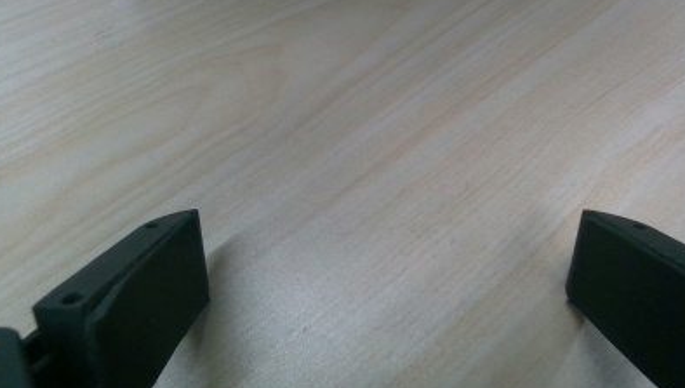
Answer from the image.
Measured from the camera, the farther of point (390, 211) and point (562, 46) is point (562, 46).
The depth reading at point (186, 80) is 14 cm.
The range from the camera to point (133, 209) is 12 cm.
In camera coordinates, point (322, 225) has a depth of 11 cm.
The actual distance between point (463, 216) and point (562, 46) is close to 9 cm.
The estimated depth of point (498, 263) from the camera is 11 cm.
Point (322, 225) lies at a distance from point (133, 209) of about 6 cm.
